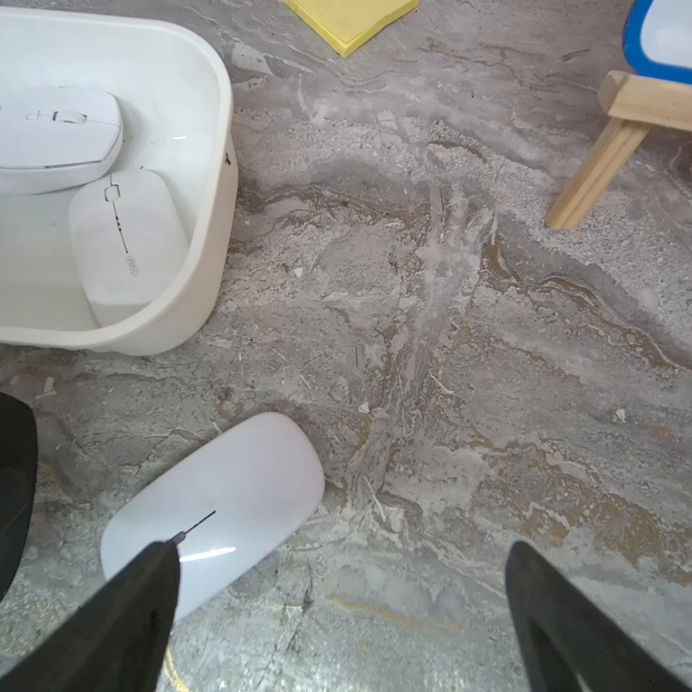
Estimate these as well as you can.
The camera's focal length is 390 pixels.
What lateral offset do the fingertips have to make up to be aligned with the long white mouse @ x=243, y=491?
0.049 metres left

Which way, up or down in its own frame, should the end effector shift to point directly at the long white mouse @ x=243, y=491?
down

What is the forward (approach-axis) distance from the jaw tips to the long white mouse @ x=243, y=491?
0.074 metres

